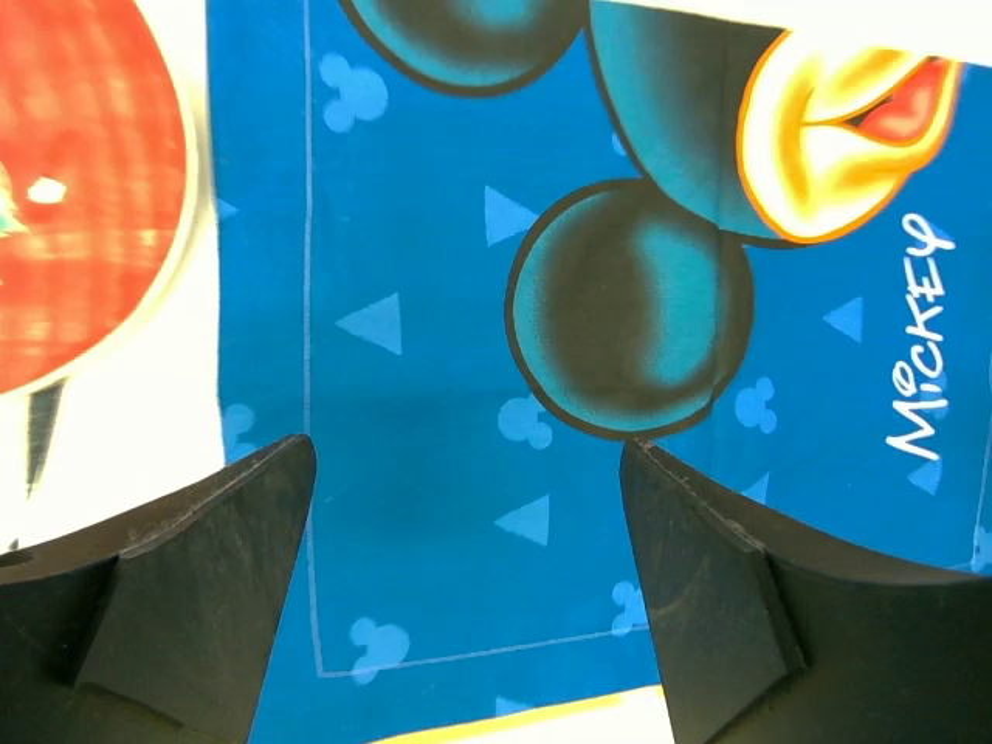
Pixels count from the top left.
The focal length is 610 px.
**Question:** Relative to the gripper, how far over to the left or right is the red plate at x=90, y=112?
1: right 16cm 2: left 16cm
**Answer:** 2

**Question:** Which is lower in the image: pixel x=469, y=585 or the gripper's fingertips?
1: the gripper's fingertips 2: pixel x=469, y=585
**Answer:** 2

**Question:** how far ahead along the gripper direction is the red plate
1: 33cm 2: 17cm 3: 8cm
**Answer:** 2

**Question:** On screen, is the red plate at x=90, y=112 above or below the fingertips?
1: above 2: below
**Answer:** 1

